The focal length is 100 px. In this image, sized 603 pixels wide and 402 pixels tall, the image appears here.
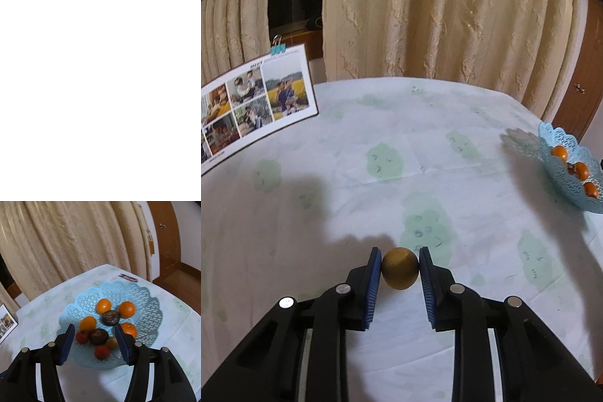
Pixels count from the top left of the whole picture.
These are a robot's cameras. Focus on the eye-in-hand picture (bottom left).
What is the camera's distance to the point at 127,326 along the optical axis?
163 mm

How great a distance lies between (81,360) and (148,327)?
0.131 meters

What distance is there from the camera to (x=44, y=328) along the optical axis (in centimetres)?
27.4

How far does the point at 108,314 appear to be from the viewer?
0.682 feet

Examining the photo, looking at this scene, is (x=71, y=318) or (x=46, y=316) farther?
(x=46, y=316)

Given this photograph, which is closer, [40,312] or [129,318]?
[129,318]

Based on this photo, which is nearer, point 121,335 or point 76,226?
point 121,335

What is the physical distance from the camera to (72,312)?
0.766ft

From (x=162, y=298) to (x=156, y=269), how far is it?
122.1cm

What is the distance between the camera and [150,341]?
11.7 centimetres

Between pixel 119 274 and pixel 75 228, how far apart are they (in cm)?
51.7

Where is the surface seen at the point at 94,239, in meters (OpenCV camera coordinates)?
(-0.043, -0.488, 0.637)

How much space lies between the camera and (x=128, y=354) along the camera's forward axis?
69mm

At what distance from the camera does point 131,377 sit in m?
0.118

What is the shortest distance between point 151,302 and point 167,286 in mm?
1467

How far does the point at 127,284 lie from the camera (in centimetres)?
23.5

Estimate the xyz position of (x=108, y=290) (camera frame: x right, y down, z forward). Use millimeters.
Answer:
(21, -30, 262)

